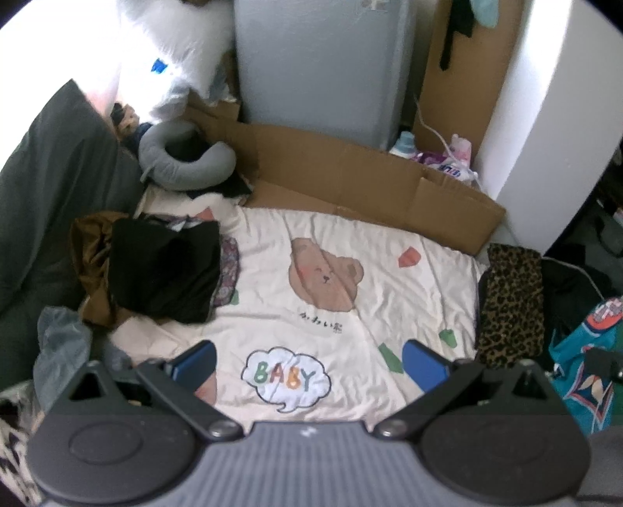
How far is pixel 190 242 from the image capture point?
63.1 cm

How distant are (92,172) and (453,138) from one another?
3.246 feet

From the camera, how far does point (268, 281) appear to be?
0.67 m

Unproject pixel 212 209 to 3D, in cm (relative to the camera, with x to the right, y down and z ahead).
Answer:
(-25.1, -16.9, 70.9)

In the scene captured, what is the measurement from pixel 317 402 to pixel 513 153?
0.68m

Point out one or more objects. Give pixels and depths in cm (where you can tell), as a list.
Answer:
- grey appliance (319, 70): 55.8 cm
- grey neck pillow (183, 163): 67.2 cm
- cream bear-print blanket (351, 311): 62.9 cm
- dark cushion (50, 195)
- flattened cardboard box (351, 183): 75.2 cm
- black garment (163, 273): 57.0 cm

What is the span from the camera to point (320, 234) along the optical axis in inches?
29.44

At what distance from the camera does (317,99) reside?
2.058ft

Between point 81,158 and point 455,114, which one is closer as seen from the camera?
point 81,158

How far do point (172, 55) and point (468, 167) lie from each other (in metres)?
0.83

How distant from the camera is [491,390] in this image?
3.03 inches

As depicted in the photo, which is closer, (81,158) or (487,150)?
(81,158)

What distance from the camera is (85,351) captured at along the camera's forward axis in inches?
17.45

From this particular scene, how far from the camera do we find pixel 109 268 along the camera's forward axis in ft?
1.61

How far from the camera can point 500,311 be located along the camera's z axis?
55.6 cm

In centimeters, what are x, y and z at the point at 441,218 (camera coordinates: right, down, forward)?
(34.5, -14.6, 68.9)

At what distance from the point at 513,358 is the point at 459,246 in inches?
13.49
